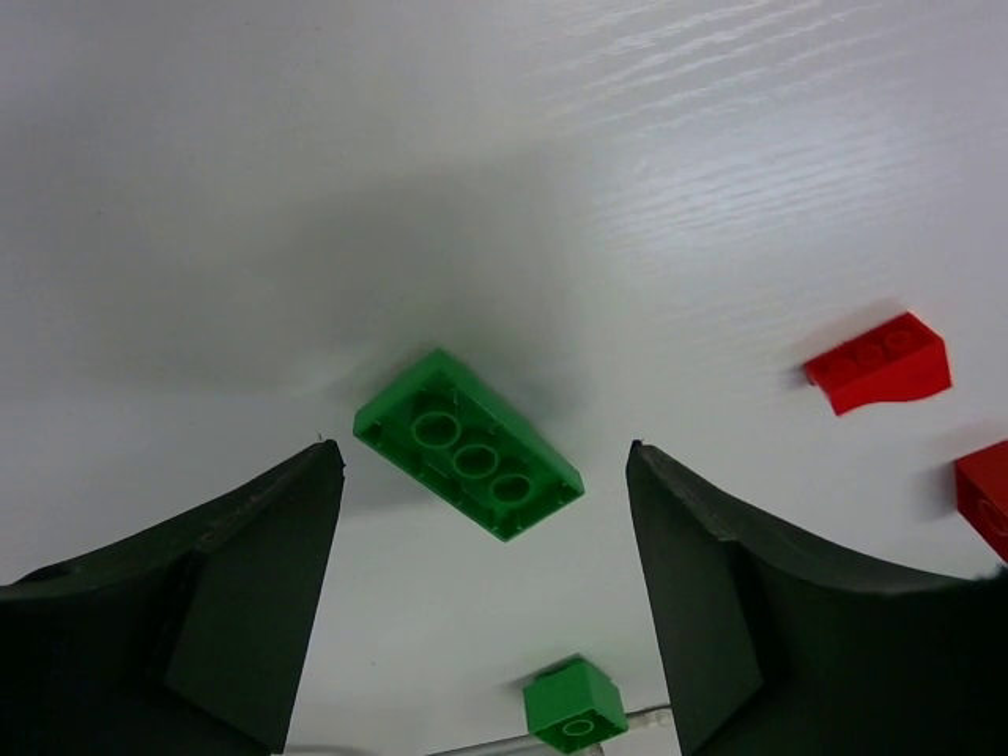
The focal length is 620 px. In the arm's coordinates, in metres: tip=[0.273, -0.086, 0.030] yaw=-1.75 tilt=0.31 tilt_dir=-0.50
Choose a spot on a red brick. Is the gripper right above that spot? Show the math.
Red brick: pixel (879, 363)
Going straight down, the gripper lands at: (476, 407)
Offset right in the picture ≈ 0.110 m
Offset up in the picture ≈ 0.008 m
Picture right, in the arm's axes = (cos(yaw), sin(yaw)) = (cos(-1.75), sin(-1.75)) = (-0.178, -0.984)
Picture up, in the arm's axes = (-sin(yaw), cos(yaw)) = (0.984, -0.178)
Move = offset right · picture right + offset up · picture up = 0.110 · (-0.178, -0.984) + 0.008 · (0.984, -0.178) = (-0.012, -0.110) m
New position = tip + move = (0.273, -0.086) + (-0.012, -0.110) = (0.261, -0.196) m
Length of the move = √((-0.012)² + (-0.110)²) = 0.111 m
Lined up (within 0.02 m)? 0.111 ≥ 0.02, so no
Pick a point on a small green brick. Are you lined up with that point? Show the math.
Small green brick: pixel (575, 701)
Going straight down, the gripper lands at: (476, 407)
Offset right in the picture ≈ 0.034 m
Offset up in the picture ≈ -0.149 m
Picture right, in the arm's axes = (cos(yaw), sin(yaw)) = (cos(-1.75), sin(-1.75)) = (-0.178, -0.984)
Picture up, in the arm's axes = (-sin(yaw), cos(yaw)) = (0.984, -0.178)
Move = offset right · picture right + offset up · picture up = 0.034 · (-0.178, -0.984) + (-0.149) · (0.984, -0.178) = (-0.153, -0.007) m
New position = tip + move = (0.273, -0.086) + (-0.153, -0.007) = (0.120, -0.093) m
Length of the move = √((-0.153)² + (-0.007)²) = 0.153 m
Lined up (within 0.02 m)? 0.153 ≥ 0.02, so no
